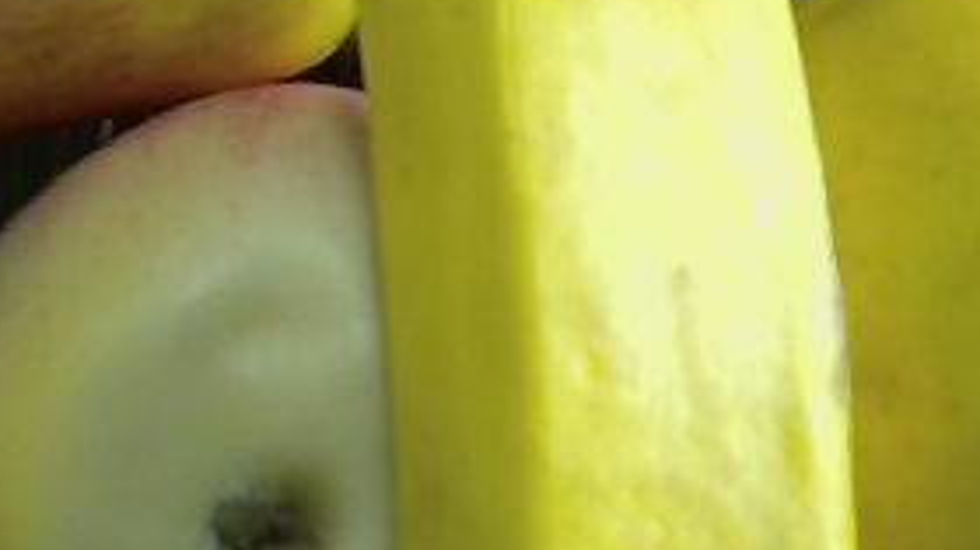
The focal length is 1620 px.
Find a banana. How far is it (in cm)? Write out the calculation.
Position in the image: (614, 345)
Opposite edges: (380, 223), (827, 238)
Span in the image = √((827 - 380)² + (238 - 223)²) = 447 px
True span ≈ 3.7 cm
Distance = focal length · true span / span in the image = 1620 · 3.7 / 447 = 13.4 cm
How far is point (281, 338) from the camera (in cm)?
15.5
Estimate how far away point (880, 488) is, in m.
0.155
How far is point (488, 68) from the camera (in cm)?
12.9
